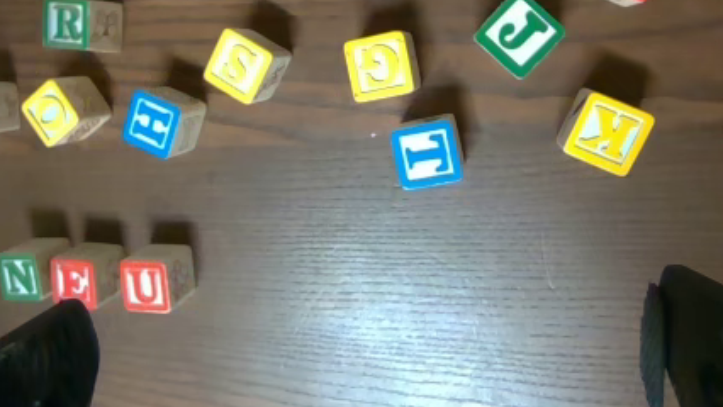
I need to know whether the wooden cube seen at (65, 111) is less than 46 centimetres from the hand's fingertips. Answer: Yes.
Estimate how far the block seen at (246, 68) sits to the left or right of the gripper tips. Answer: 5.7 centimetres to the left.
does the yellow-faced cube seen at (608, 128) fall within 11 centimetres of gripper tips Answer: No.
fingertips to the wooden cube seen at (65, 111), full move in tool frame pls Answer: 16.7 centimetres to the left, 4.9 centimetres down, 21.4 centimetres forward.
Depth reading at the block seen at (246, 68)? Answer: 28.2 centimetres.
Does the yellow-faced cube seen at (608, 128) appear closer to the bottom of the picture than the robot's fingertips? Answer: No.
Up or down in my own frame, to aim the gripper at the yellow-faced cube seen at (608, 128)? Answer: Down.
